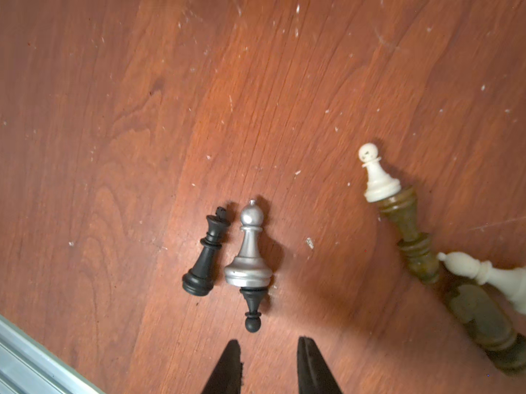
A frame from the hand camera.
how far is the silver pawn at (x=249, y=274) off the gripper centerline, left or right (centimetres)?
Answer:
left: 1.3
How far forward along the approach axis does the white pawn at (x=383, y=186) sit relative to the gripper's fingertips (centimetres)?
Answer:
4.0
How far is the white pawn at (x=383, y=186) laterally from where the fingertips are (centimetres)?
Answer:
right: 4.7
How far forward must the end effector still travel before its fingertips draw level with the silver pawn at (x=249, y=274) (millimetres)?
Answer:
36
